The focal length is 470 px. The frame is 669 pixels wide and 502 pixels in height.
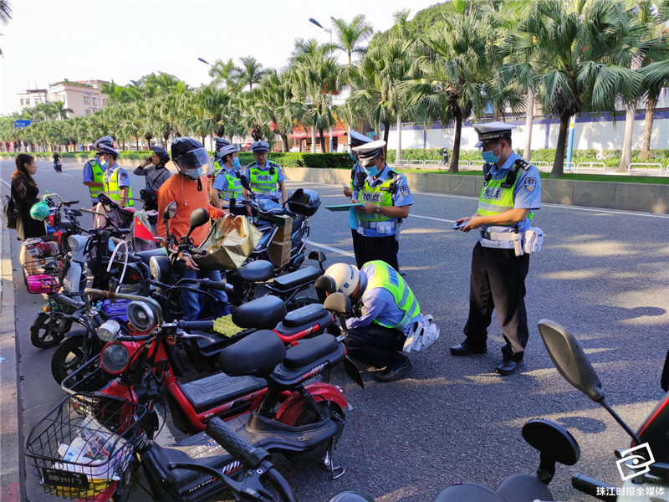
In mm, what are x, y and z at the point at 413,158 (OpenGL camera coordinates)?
(6546, 7655, -39281)

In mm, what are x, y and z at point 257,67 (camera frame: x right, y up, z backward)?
(-6454, 15483, -40000)

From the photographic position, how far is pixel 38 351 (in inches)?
180

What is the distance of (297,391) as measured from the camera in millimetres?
2703

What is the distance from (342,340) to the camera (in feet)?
11.4

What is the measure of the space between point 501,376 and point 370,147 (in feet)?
7.94

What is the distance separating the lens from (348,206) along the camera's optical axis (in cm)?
489

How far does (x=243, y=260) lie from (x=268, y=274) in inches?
14.0

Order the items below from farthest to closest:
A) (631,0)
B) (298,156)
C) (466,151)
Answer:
(466,151)
(298,156)
(631,0)

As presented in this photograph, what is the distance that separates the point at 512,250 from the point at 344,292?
1.40 m

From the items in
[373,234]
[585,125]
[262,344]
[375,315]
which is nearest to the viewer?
[262,344]

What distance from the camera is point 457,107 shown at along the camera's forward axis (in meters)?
20.2

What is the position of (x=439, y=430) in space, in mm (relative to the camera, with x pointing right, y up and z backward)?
(701, -1198, -3168)

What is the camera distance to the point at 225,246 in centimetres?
360

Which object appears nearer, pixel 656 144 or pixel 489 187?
pixel 489 187

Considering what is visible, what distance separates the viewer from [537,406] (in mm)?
3398

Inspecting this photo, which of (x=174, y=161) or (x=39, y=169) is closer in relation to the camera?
(x=174, y=161)

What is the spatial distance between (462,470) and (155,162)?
707 centimetres

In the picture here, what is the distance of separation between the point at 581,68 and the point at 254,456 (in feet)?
52.5

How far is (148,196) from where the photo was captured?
757cm

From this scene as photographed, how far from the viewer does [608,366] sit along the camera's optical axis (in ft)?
12.9

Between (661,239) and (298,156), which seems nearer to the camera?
(661,239)

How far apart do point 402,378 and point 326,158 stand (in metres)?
22.5
